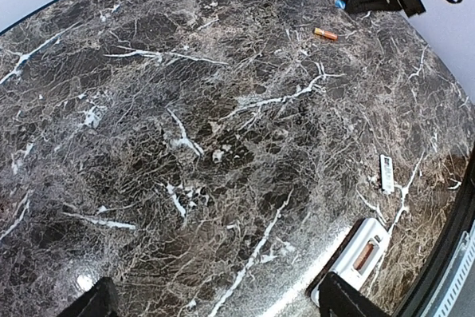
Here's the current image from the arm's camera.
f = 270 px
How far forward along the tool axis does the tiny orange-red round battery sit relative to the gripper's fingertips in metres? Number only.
0.40
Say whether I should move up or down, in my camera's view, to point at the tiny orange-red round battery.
up
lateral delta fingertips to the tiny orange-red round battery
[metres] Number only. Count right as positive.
0.18
